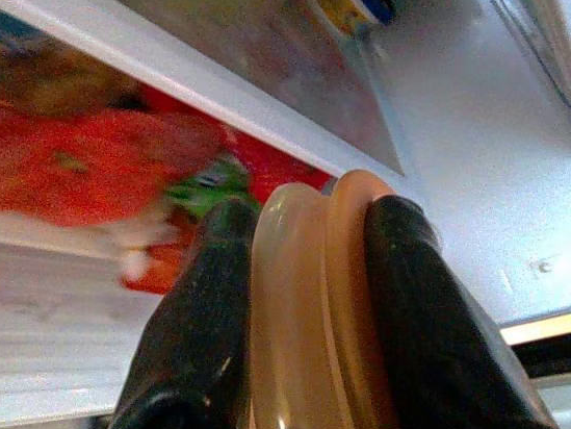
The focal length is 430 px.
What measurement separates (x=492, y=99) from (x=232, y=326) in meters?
0.415

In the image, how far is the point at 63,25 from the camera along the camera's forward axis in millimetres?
145

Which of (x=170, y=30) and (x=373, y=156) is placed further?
(x=373, y=156)

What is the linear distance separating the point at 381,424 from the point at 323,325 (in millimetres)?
17

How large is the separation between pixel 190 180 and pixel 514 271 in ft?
0.958

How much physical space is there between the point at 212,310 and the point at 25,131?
275mm

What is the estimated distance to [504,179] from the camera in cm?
38.7

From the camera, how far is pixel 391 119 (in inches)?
17.79

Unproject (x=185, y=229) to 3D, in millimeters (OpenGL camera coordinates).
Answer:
(-86, -13, -366)

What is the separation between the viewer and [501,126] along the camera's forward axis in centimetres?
39.3

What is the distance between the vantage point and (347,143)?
0.317 meters

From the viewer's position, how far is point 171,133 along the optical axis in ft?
0.987

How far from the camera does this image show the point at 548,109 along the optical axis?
37.2 cm

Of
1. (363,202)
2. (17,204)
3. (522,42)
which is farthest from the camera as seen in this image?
(522,42)

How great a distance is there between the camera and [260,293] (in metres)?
0.077

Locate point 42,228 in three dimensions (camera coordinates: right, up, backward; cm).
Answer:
(-17.8, -1.0, -30.4)

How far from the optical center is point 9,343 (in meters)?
0.512

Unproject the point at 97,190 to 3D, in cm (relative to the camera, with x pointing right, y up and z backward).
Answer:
(-13.2, 1.7, -29.4)

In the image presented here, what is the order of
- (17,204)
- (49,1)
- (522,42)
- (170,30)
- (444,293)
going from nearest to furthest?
(444,293), (49,1), (170,30), (17,204), (522,42)

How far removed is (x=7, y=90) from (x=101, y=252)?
0.135 meters

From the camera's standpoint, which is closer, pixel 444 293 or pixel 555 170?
pixel 444 293

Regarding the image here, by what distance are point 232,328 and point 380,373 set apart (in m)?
0.024
